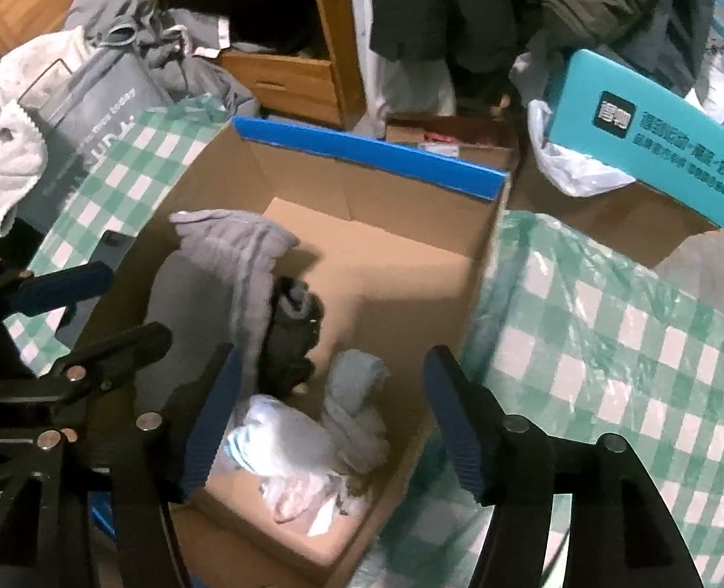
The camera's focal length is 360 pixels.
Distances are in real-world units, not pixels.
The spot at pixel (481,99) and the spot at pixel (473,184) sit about 63.8 cm from each other.
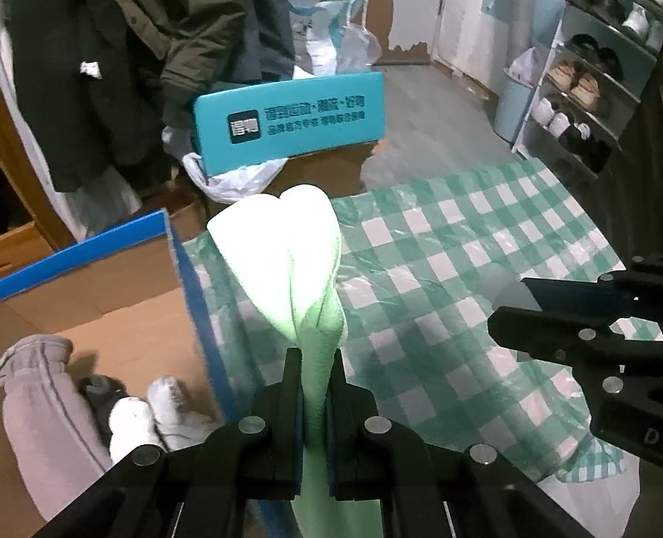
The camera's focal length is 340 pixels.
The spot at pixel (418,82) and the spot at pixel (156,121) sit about 142.7 cm from each other.
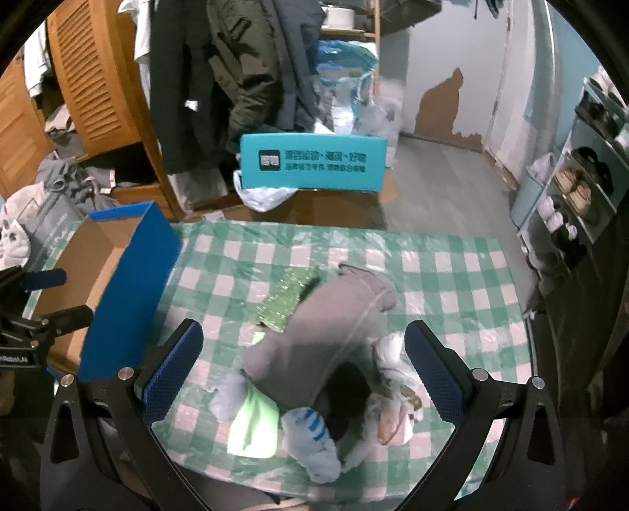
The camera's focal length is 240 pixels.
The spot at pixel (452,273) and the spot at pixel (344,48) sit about 51.0 cm from each other.
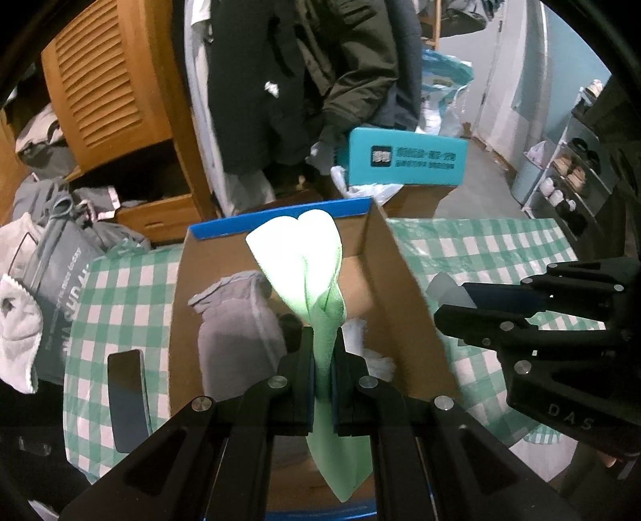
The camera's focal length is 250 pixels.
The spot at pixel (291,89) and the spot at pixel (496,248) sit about 53.8 cm from each other.
